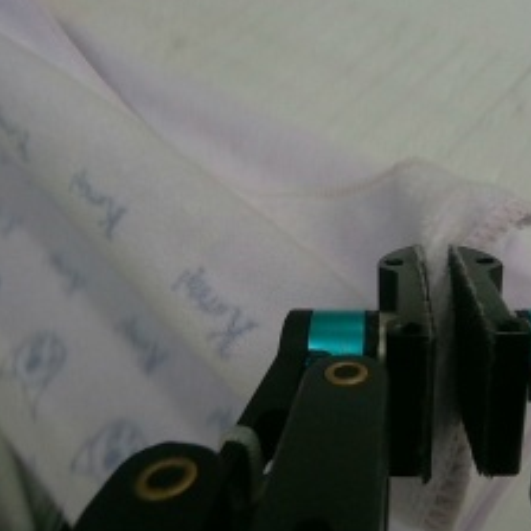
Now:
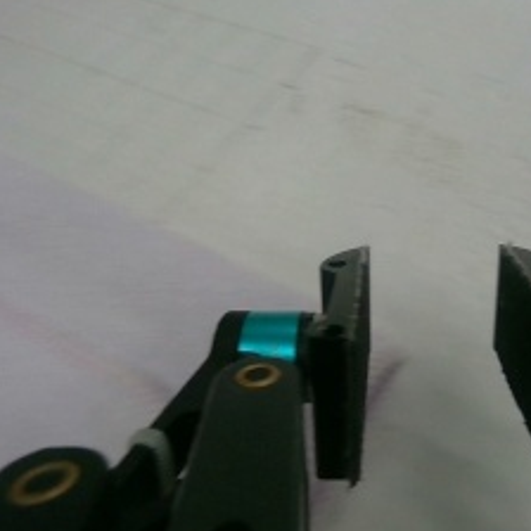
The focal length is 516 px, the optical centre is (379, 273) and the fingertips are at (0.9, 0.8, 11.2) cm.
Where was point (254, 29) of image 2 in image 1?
[478, 44]
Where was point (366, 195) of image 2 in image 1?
out of view
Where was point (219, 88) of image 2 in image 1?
[450, 91]
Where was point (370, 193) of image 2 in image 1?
out of view
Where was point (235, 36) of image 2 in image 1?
[462, 49]
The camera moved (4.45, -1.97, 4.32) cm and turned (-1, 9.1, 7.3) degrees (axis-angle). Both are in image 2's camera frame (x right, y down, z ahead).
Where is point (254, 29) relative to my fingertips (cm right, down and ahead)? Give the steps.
Same point in image 1: (478, 44)
Lens distortion: small
Without the rotation = (478, 44) rotated by (1, -9.1, -7.3) degrees = (365, 31)
Shift in x = 365 - 254 = 111 px
Pixels from centre = 365 - 379 = -14 px
Depth = (focal length · move right - pixels from centre · move ahead) / shift = (516 · 4.45 - (-14) · 4.32) / 111 = (2296.2 - (-60.48)) / 111 = 2356.68 / 111 = 21.2 cm
Right of the camera = (x - centre x) · depth / focal length = (254 - 379) · 21.2 / 516 = -5.1 cm
Down from the camera = (y - centre y) · depth / focal length = (29 - 273) · 21.2 / 516 = -10.0 cm
Offset = (right, down, depth) - fingertips = (-5.1, -10.0, 21.2) - (0.9, 0.8, 11.2) = (-6.0, -10.8, 10.0) cm
Between the fingers? no
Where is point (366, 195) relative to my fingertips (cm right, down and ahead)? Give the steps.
Same point in image 1: out of view, so can't triangulate
Depth by eye ≈ 16.3 cm
Right of the camera = (x - centre x) · depth / focal length = (366 - 379) · 16.3 / 516 = -0.4 cm
Down from the camera = (y - centre y) · depth / focal length = (195 - 273) · 16.3 / 516 = -2.5 cm
Offset = (right, down, depth) - fingertips = (-0.4, -2.5, 16.3) - (0.9, 0.8, 11.2) = (-1.3, -3.3, 5.1) cm
Between the fingers? no
